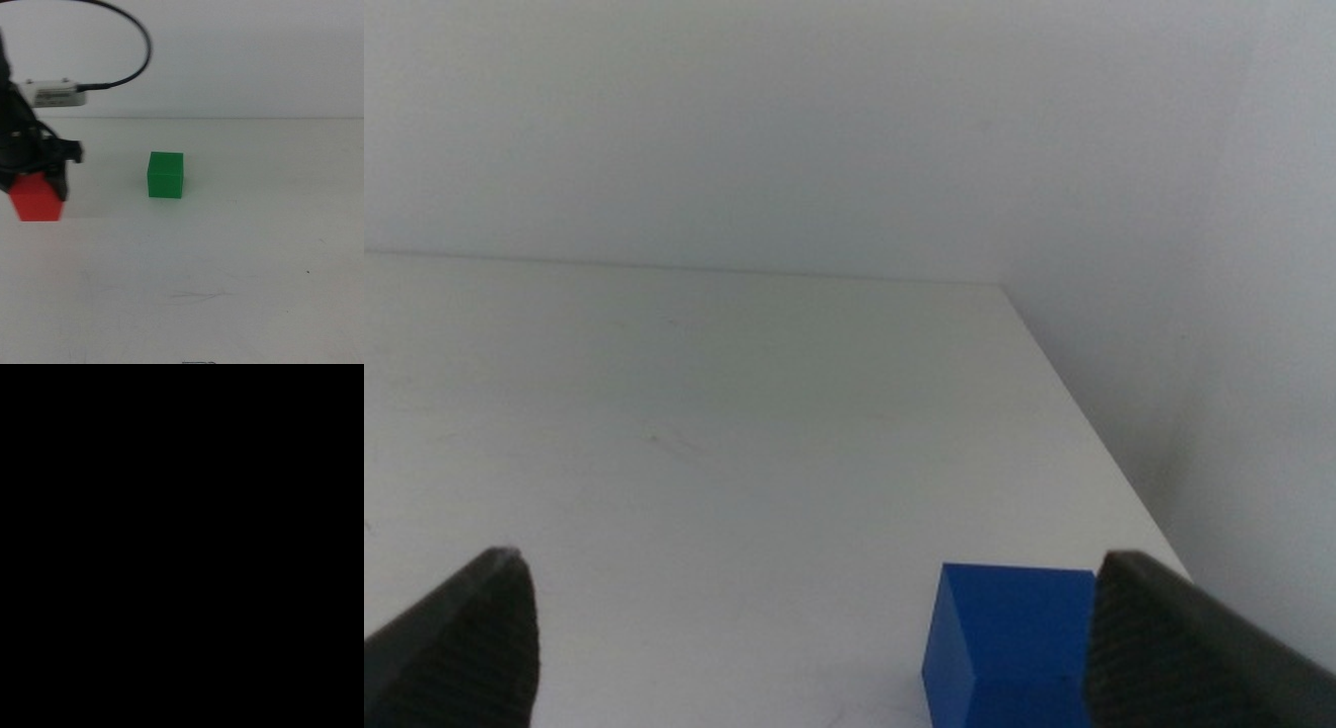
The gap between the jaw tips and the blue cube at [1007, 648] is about 6.6 in.
